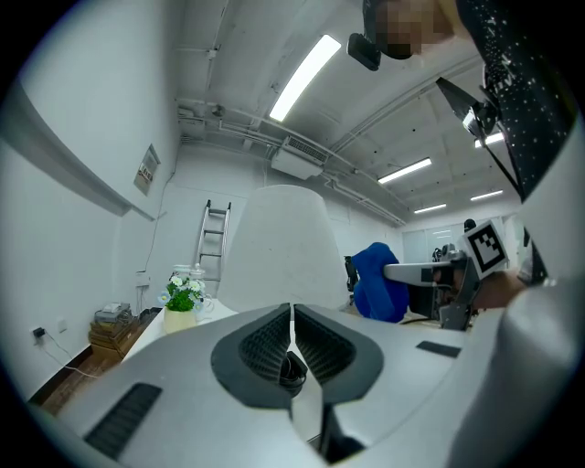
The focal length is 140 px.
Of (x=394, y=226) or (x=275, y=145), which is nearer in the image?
(x=275, y=145)

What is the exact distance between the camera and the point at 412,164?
6.621 ft

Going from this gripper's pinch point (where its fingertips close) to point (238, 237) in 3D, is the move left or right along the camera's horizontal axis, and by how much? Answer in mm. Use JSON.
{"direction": "left", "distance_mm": 83}

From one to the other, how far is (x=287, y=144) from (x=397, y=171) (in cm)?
232.6

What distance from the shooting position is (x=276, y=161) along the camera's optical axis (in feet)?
8.134

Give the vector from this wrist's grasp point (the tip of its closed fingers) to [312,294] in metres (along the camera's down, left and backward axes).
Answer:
(0.011, -0.014, -0.032)

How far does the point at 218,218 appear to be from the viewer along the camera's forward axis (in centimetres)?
221.3

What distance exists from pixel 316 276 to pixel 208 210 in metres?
2.416

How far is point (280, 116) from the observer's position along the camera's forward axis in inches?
59.19

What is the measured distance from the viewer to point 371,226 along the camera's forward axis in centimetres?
432.5

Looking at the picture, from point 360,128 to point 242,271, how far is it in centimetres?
303.7

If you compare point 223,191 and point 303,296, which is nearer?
point 303,296

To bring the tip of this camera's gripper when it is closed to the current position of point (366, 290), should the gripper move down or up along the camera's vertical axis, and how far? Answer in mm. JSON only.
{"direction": "down", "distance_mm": 34}

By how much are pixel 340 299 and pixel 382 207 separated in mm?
4571

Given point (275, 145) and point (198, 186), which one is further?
point (275, 145)

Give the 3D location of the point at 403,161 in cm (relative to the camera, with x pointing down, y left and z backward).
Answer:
(-196.9, -296.5, -280.1)

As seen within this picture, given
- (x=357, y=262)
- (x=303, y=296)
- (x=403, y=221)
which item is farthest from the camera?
(x=403, y=221)

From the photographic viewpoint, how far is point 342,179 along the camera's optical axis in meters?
3.393

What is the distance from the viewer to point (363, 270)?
8.39 inches

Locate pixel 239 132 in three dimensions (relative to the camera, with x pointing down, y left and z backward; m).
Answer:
(-1.823, 0.929, -2.034)

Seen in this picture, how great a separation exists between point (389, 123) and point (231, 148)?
125.93 inches

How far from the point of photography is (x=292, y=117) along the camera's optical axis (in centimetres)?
204.1

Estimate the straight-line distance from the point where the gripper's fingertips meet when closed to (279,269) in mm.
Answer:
47

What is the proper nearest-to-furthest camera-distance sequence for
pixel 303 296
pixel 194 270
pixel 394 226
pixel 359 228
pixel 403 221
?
pixel 303 296, pixel 194 270, pixel 359 228, pixel 403 221, pixel 394 226

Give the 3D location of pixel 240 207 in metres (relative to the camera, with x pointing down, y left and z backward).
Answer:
(-0.525, 0.929, -2.426)

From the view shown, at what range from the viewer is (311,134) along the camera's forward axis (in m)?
2.402

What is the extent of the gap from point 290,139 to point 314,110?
0.688m
